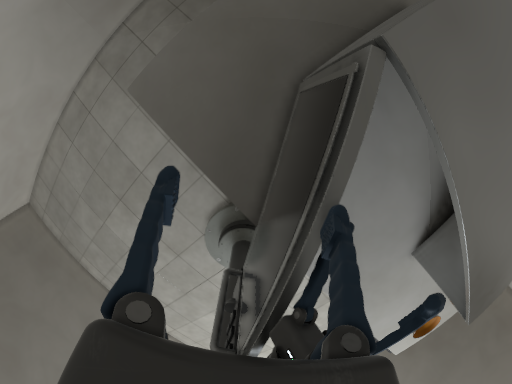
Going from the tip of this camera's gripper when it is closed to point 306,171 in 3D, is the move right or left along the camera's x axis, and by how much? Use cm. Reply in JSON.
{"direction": "right", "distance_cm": 6.2}

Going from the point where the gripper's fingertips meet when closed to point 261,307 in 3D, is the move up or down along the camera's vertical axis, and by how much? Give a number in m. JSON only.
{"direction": "down", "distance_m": 0.160}

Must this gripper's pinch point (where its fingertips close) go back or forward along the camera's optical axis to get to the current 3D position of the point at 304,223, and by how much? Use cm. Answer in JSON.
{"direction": "forward", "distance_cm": 5.5}

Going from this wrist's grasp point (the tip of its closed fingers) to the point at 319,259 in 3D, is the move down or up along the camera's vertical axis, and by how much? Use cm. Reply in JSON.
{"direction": "down", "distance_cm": 6.9}

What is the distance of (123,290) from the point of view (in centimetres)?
6.6

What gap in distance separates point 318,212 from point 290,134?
0.858ft

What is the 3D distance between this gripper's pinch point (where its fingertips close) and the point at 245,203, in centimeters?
40.7

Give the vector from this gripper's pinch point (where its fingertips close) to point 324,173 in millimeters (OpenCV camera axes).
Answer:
(68, -26, 33)

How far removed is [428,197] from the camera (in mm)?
572

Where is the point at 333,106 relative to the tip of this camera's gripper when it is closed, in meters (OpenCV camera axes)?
(0.083, -0.098, 0.035)

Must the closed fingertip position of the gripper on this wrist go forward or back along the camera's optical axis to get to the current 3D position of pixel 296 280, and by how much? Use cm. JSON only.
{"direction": "forward", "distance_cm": 5.7}

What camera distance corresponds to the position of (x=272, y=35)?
43.0 centimetres

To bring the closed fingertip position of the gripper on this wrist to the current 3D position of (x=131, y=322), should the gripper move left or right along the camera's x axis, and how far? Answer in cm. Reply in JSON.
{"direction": "left", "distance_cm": 3.8}

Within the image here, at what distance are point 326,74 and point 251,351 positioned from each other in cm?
43.5

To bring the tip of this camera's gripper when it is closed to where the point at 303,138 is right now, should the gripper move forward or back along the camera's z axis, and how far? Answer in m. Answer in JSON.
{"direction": "forward", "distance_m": 0.137}

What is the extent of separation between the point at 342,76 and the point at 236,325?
0.52 m

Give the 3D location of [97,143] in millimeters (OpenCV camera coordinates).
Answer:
(-1099, -336, 1244)

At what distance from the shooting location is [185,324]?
1.88 metres

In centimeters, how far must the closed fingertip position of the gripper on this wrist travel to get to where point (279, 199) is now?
20.7

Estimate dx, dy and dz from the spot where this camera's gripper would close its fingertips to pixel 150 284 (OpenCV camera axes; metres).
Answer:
(-0.045, 0.033, -0.092)
